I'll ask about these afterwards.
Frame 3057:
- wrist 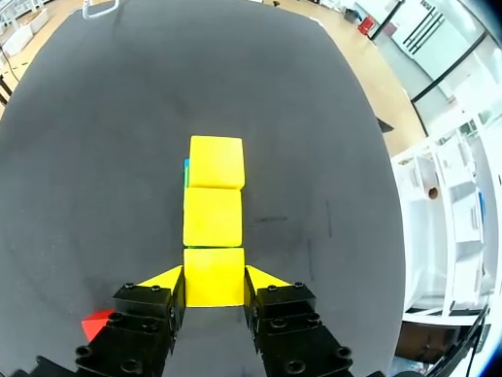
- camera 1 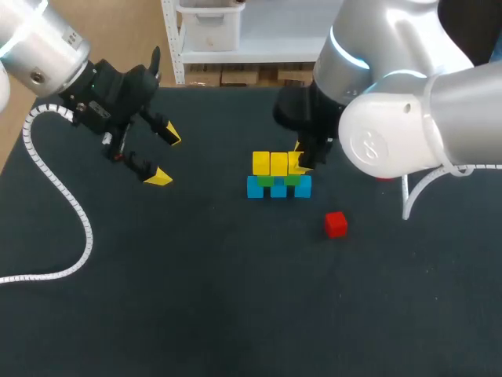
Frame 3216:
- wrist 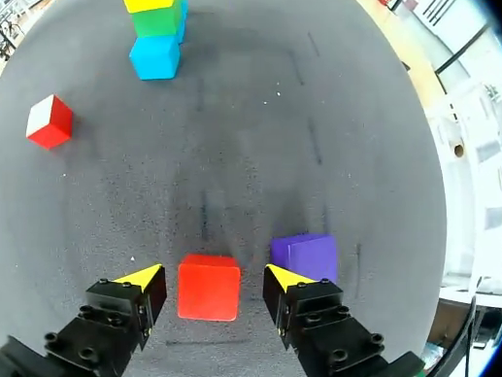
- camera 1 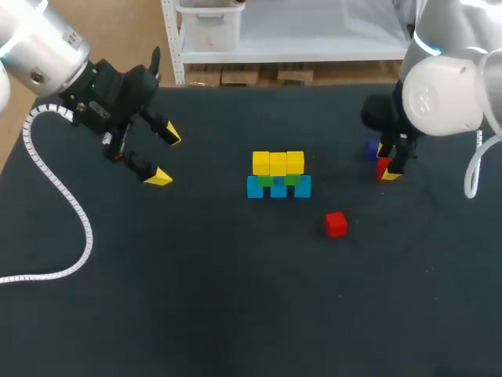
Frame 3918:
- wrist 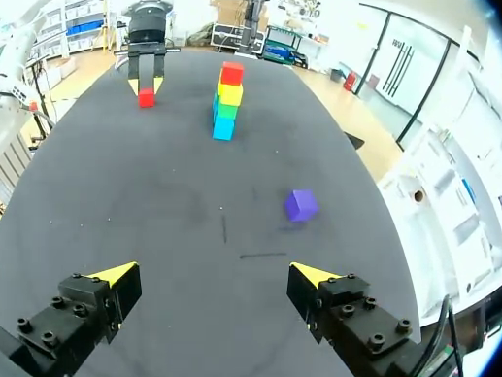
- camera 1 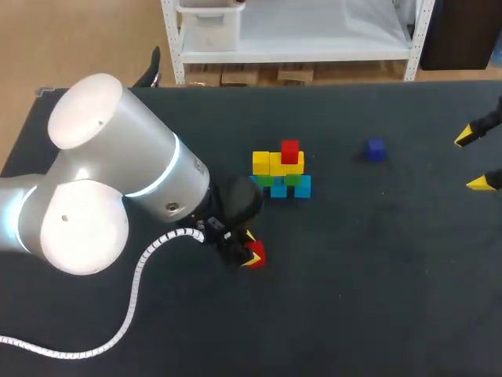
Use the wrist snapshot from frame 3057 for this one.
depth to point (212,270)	3.8 inches
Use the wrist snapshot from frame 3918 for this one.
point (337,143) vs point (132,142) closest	point (132,142)
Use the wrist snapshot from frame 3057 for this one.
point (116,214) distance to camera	6.3 inches
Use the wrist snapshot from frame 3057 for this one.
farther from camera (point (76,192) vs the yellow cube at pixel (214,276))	point (76,192)
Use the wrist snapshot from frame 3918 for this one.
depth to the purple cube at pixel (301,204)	9.9 inches
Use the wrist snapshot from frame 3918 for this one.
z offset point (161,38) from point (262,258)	2.9 inches
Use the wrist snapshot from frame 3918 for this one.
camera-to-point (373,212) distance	12.7 inches
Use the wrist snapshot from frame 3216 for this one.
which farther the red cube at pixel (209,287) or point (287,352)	point (287,352)
